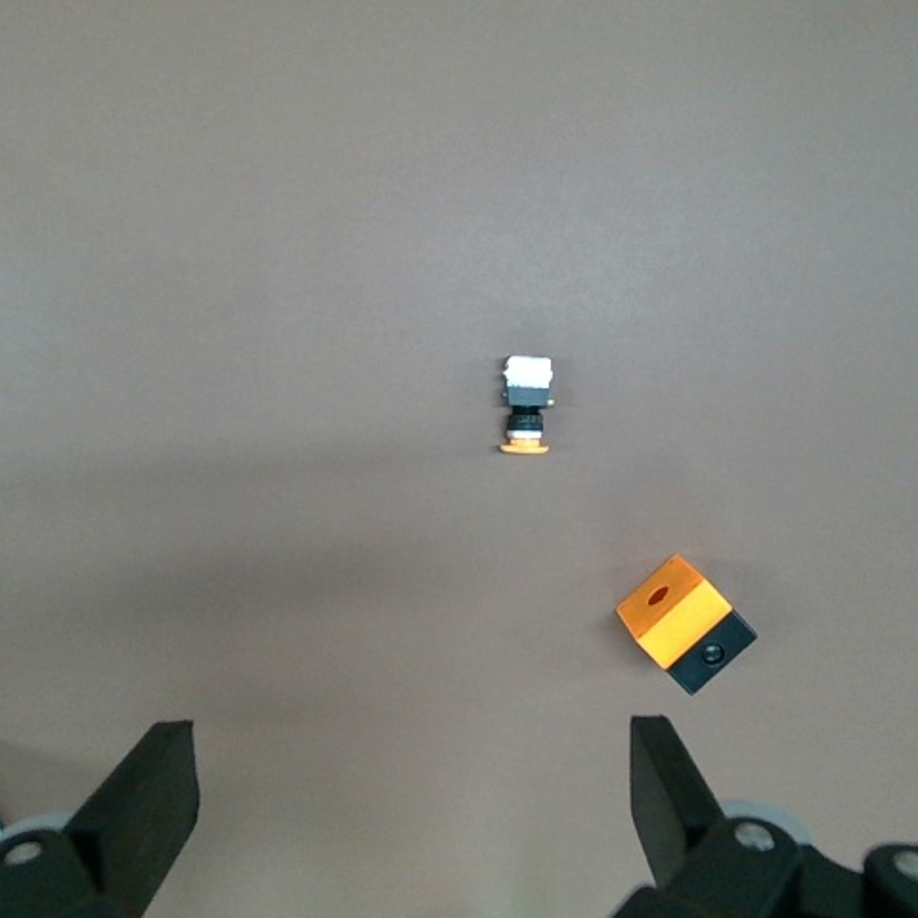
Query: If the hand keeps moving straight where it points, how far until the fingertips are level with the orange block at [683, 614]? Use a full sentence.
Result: Depth-wise, along the approach, the orange block at [683, 614] lies in front of the fingers by 38.8 cm.
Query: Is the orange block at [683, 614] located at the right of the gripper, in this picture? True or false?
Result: True.
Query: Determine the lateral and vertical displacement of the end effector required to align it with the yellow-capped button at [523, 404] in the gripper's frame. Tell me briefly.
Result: Move 6.3 cm to the right and 5.6 cm up.
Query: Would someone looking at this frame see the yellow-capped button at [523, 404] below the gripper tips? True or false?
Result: False.
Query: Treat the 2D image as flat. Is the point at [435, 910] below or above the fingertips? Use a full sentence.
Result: In the 2D image, the point at [435, 910] is below the fingertips.
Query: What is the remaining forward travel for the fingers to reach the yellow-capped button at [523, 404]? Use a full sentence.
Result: Only counting the approach direction, the yellow-capped button at [523, 404] is forward of the fingertip plane by 42.8 cm.
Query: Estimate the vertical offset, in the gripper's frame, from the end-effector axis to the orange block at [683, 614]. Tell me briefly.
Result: Shift 10.2 cm down.
